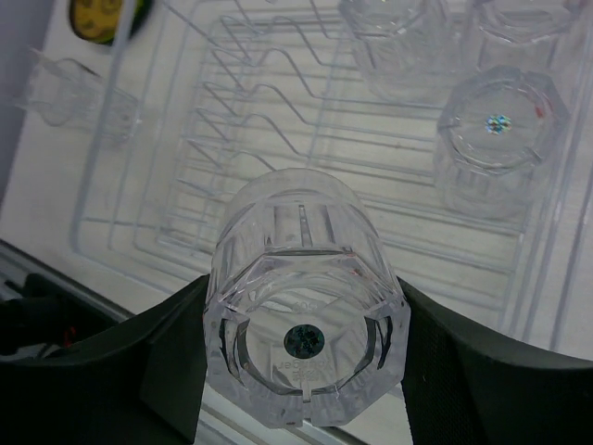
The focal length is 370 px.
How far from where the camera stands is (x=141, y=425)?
78mm

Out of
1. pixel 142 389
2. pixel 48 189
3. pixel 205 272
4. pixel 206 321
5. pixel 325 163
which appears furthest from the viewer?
pixel 48 189

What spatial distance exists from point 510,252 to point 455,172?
4.36 inches

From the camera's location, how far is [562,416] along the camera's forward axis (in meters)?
0.053

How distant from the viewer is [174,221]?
0.443m

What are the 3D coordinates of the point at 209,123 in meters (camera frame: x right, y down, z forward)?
(-0.111, -0.123, 0.429)

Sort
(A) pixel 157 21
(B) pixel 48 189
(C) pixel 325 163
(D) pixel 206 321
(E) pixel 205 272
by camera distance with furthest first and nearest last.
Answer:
1. (B) pixel 48 189
2. (A) pixel 157 21
3. (E) pixel 205 272
4. (C) pixel 325 163
5. (D) pixel 206 321

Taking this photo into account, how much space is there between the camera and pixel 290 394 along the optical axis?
116 mm

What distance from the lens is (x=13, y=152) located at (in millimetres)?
643

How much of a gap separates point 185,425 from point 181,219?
0.358 metres

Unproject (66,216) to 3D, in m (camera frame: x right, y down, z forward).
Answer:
(-0.351, -0.017, 0.533)

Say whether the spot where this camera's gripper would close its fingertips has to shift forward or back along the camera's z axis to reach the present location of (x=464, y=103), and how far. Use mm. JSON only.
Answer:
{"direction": "forward", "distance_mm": 63}

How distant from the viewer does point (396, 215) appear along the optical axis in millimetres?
332

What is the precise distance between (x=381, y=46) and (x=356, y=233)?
178mm

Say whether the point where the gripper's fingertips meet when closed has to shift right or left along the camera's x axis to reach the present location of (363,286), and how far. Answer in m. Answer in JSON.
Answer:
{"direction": "right", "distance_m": 0.019}

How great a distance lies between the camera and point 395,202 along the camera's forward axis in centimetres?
33.3

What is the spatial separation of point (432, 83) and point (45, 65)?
0.543 metres

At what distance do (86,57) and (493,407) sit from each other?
0.673m

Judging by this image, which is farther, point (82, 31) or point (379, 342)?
point (82, 31)

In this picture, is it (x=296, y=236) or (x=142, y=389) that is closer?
(x=142, y=389)

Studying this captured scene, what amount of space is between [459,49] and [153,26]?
1.372 feet

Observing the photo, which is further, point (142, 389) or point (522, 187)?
point (522, 187)

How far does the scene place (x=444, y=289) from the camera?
12.17 inches

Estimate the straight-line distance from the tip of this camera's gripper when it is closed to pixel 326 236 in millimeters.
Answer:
36

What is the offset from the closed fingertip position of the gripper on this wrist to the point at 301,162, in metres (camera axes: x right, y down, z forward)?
(-0.001, -0.086, 0.228)

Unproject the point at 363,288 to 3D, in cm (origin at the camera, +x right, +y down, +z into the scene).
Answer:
(1.7, 1.8, 10.7)

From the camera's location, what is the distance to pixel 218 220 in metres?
0.415
